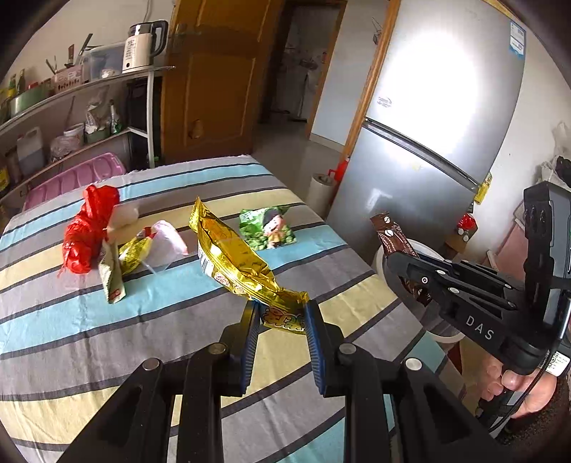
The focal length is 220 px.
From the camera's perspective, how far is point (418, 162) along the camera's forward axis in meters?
0.62

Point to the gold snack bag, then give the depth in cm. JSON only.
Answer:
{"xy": [235, 260], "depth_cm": 10.9}

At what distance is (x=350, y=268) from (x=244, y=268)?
0.19 metres

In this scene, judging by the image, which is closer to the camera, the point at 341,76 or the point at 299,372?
the point at 299,372

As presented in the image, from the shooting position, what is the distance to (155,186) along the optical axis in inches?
12.40

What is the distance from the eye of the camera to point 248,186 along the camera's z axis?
0.36 m

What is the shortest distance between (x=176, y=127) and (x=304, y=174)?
3.326 feet

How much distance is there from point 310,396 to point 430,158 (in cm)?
75.5

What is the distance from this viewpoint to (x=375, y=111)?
63.5 centimetres

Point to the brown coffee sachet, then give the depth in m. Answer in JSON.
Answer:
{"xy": [395, 240], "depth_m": 0.167}

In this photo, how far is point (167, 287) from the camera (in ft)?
0.62

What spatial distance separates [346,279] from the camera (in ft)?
0.81

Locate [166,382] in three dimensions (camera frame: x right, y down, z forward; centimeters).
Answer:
(-4.3, 5.3, 5.6)

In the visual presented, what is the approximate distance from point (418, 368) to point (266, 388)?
0.421 ft

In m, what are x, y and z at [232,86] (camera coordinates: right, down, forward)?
(-0.332, -0.940, 1.164)

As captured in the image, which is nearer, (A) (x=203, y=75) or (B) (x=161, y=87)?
(B) (x=161, y=87)

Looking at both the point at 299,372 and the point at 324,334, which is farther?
the point at 299,372

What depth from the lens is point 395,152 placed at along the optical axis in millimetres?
657

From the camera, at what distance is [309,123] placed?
8.145ft
